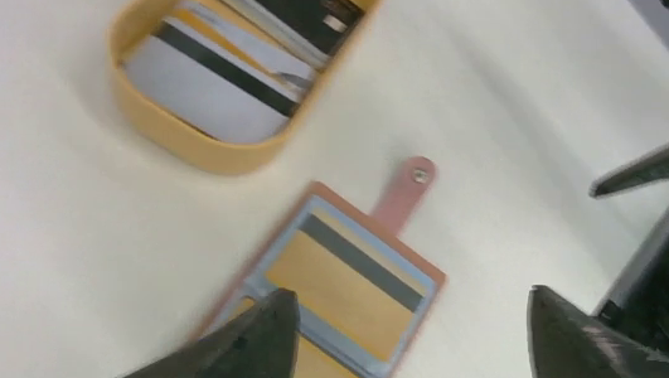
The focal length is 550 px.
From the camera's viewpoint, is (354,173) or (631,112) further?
(631,112)

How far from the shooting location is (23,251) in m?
0.279

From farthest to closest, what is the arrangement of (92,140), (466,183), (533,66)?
(533,66), (466,183), (92,140)

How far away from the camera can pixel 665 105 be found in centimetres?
50.7

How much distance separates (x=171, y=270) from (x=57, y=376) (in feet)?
0.226

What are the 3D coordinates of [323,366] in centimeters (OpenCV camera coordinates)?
(-0.6, 9.5, 28.9)

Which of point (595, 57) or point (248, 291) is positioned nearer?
point (248, 291)

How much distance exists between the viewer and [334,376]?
28.8 centimetres

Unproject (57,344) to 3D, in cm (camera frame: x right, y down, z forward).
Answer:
(-12.7, 7.3, 26.7)

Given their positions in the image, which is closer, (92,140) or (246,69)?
(92,140)

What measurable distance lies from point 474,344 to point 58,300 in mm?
230

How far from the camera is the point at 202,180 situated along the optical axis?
1.054 ft

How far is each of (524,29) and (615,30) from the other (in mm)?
126

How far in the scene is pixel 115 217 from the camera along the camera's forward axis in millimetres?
299

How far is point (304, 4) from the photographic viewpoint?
378 mm

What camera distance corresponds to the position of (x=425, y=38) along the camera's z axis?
1.396ft

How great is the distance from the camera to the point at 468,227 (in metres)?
0.368

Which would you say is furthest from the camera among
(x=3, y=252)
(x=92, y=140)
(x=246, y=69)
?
(x=246, y=69)

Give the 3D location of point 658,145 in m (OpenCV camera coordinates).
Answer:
(0.305, -0.043, 0.478)

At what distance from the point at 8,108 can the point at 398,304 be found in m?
0.228

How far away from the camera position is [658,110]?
0.499 m

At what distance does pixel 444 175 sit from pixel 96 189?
21.3 centimetres

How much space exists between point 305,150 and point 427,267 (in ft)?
0.349
